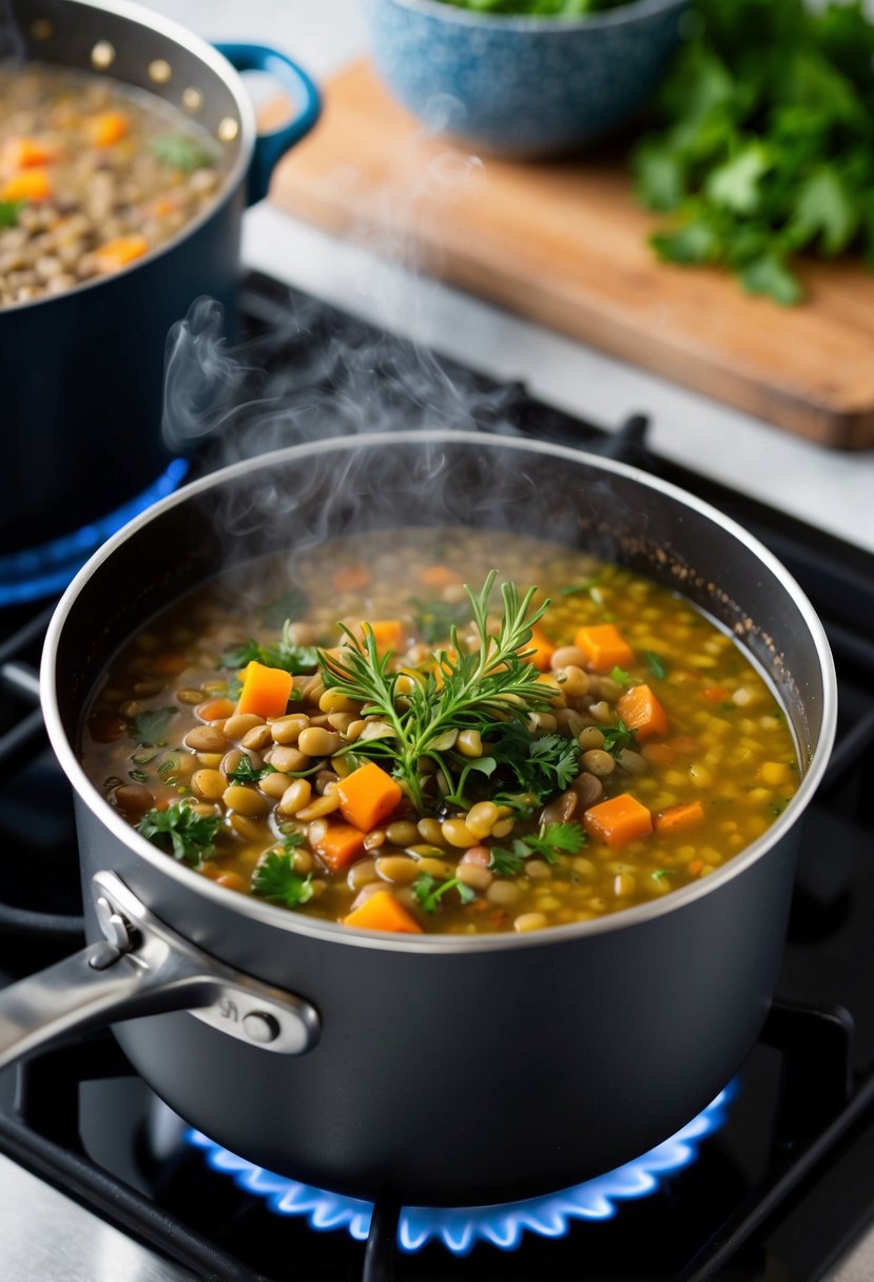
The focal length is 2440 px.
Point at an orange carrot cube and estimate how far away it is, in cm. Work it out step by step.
Pixel: (384, 915)
Endpoints: (352, 910), (418, 924)
Size in pixels = √((418 - 352)² + (924 - 910)²) = 67 px
Actual size ≈ 1.7 cm
Distance from the camera = focal length · actual size / size in pixels = 2440 · 1.7 / 67 = 61.9 cm
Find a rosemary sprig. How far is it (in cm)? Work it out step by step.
Pixel: (447, 696)
Endpoints: (355, 742), (547, 604)
Size in pixels = √((547 - 355)² + (742 - 604)²) = 236 px
Actual size ≈ 6.4 cm
Distance from the camera = focal length · actual size / size in pixels = 2440 · 6.4 / 236 = 66.2 cm
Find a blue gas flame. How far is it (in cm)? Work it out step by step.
Pixel: (479, 1217)
Endpoints: (213, 1167), (694, 1159)
Size in pixels = √((694 - 213)² + (1167 - 1159)²) = 481 px
Actual size ≈ 12.7 cm
Distance from the camera = focal length · actual size / size in pixels = 2440 · 12.7 / 481 = 64.4 cm
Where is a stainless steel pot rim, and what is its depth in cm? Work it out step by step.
Pixel: (438, 941)
Endpoints: (46, 698), (834, 723)
Size in pixels = √((834 - 46)² + (723 - 698)²) = 788 px
Actual size ≈ 18.8 cm
Distance from the camera = focal length · actual size / size in pixels = 2440 · 18.8 / 788 = 58.2 cm
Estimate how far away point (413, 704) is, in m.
0.65
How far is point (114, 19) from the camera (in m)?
0.92
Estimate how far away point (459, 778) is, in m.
0.65
